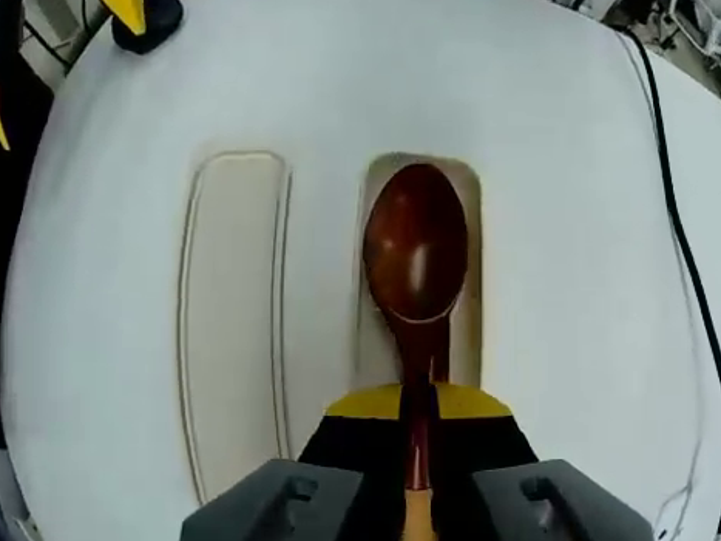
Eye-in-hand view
Query: How far is the wooden spoon at (417,260) from where the picture was taken? Tell me briefly.
Result: About 126 mm from the camera.
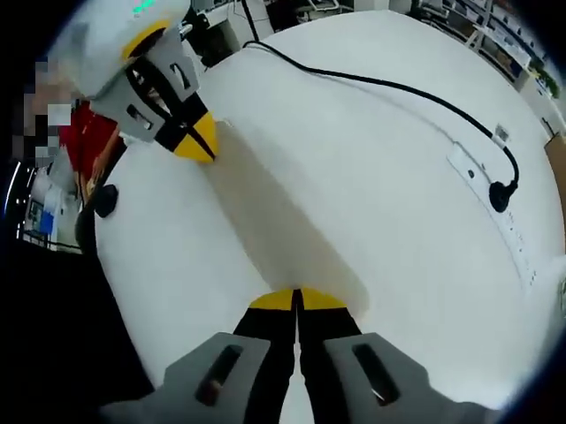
Query: How far is the spot at (272,84) from where the picture was taken? Tell me briefly.
Result: About 228 mm from the camera.
